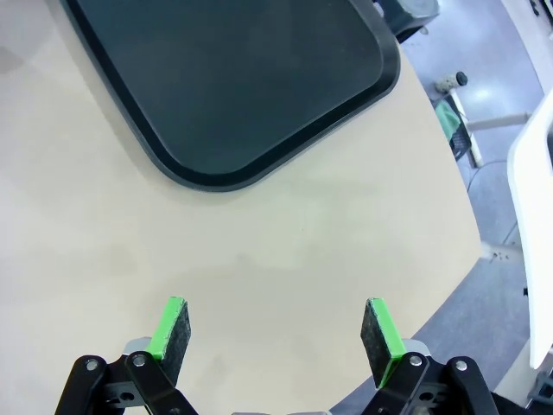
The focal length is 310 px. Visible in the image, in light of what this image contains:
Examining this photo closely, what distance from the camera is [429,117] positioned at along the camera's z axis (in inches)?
12.26

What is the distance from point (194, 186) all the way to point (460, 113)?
1.585 meters

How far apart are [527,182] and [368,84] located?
37.5 centimetres

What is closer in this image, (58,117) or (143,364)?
(143,364)

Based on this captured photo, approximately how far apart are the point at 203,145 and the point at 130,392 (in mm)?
185

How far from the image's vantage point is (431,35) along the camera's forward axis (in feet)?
4.664

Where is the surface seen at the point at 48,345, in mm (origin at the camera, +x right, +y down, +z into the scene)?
(-193, 110, 194)

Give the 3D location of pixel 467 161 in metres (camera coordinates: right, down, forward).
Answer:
(1.083, -0.303, 1.529)

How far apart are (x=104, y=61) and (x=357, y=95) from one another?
22.3 cm

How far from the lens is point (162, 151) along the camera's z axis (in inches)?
8.53

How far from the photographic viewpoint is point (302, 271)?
267mm

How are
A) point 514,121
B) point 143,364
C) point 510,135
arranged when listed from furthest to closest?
point 510,135 > point 514,121 > point 143,364

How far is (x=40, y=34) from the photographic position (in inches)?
6.92

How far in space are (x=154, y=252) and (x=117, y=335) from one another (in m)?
0.078

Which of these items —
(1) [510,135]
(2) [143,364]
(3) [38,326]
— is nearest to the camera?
(2) [143,364]

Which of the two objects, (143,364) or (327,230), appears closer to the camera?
(143,364)

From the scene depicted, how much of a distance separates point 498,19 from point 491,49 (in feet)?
1.616

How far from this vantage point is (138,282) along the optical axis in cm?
22.1

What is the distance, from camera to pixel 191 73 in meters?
0.223

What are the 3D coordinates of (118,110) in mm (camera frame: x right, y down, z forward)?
(-115, -76, 197)

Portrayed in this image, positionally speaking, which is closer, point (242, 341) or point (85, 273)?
point (85, 273)

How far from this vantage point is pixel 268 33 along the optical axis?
242 millimetres

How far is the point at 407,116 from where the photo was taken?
0.299 m
